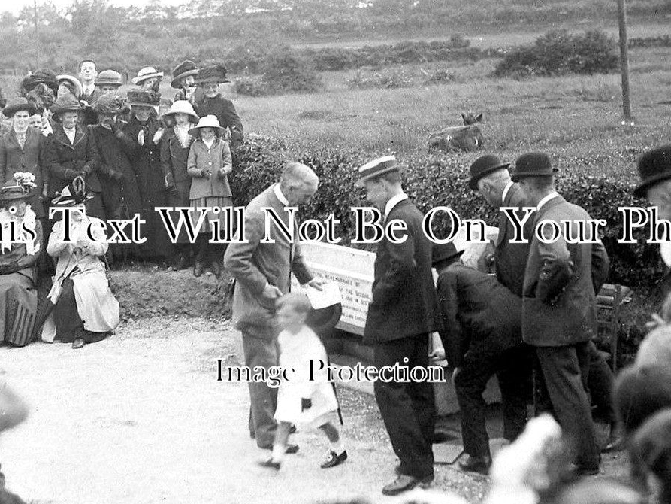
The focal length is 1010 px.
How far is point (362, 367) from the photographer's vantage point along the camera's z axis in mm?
6954

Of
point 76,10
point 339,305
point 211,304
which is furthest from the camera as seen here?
point 76,10

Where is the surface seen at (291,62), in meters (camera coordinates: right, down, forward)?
(-0.48, -2.10, 11.12)

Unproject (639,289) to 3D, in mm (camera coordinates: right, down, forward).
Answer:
(1950, 244, 6458)

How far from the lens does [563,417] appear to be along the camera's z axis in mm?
5008

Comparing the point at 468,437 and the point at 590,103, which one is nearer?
the point at 468,437

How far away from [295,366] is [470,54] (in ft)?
18.3

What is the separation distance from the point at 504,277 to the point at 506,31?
5.05 meters

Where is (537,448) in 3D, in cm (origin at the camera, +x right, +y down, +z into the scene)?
(39, 38, 195)

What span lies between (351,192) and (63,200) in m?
2.66

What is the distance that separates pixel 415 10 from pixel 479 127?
1938 mm

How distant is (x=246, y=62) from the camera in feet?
37.3

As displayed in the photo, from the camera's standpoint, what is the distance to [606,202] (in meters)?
6.51

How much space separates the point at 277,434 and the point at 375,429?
87 cm

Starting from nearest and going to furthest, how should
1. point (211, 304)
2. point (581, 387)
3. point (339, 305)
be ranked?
point (581, 387), point (339, 305), point (211, 304)

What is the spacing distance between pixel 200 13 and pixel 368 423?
6.79 meters

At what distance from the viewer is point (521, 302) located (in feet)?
17.5

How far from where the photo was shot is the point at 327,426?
5.47m

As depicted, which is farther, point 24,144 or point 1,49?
point 1,49

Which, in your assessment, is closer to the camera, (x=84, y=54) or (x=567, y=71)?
(x=567, y=71)

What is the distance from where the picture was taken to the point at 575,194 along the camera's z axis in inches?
260

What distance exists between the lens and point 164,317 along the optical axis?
889 cm

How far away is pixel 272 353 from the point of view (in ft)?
18.8
